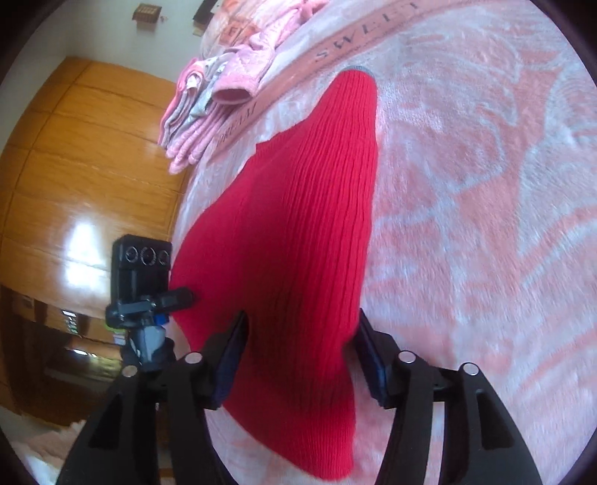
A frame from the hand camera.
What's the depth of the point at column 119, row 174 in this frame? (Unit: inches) 53.9 in
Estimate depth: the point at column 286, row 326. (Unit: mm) 103 mm
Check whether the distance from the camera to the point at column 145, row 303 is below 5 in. nope
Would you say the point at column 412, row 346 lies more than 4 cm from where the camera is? yep
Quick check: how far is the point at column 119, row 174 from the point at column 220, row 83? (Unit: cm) 163.9 cm
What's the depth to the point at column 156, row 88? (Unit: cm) 147.7 cm
